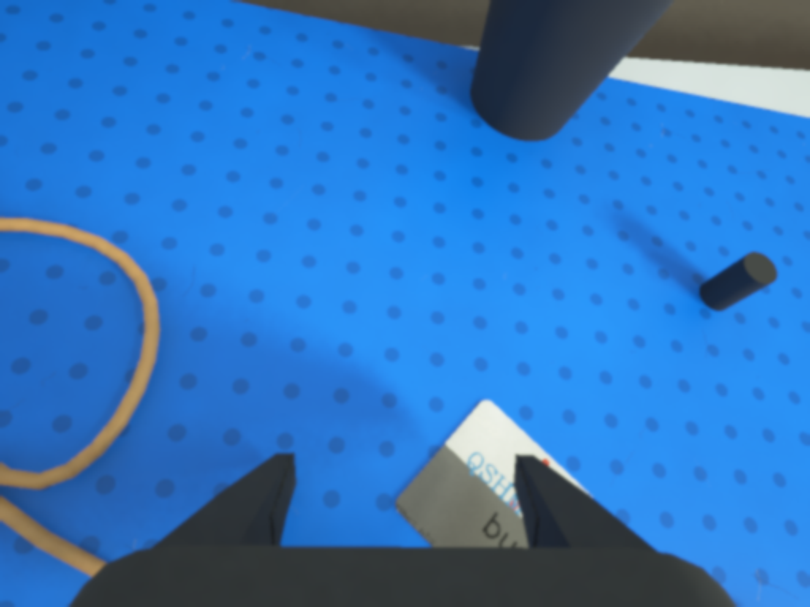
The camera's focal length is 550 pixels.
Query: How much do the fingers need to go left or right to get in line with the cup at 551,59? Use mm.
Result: Around 59 mm right.
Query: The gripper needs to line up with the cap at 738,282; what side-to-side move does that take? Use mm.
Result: Maybe 141 mm right.
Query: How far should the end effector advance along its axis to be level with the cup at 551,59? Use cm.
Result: 9.0 cm forward.
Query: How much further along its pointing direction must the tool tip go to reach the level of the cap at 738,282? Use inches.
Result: Still 2.8 in.
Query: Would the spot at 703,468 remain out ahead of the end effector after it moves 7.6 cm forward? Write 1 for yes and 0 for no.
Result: 0
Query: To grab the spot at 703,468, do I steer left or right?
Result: Easy: right.
